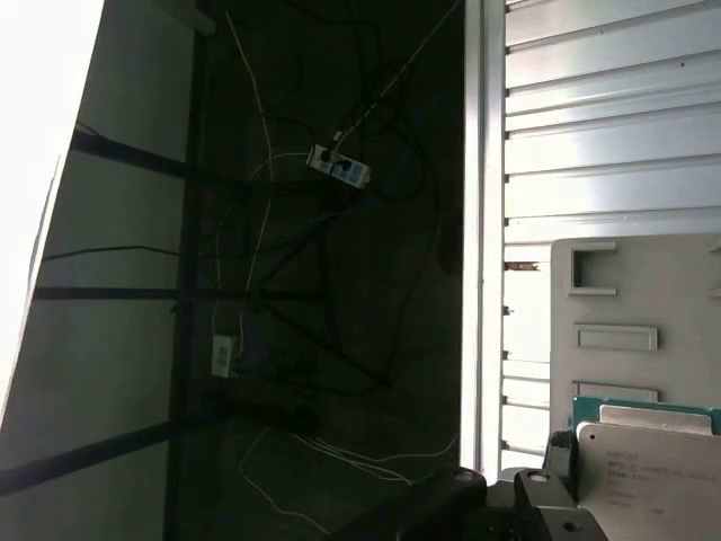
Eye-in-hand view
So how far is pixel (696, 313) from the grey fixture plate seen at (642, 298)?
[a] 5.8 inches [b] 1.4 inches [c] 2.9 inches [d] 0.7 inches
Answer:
b
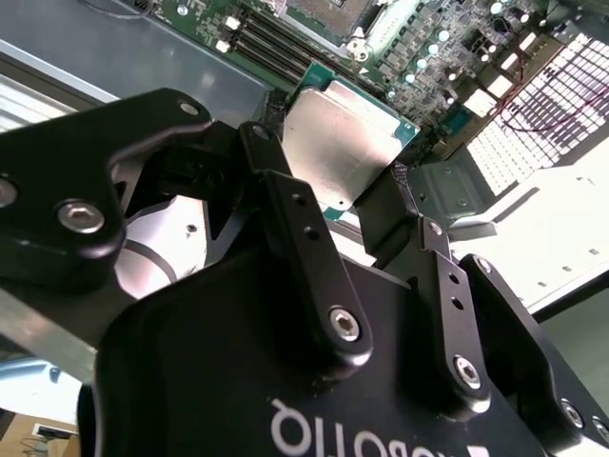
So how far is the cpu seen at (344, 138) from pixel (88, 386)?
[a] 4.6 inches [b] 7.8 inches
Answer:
a
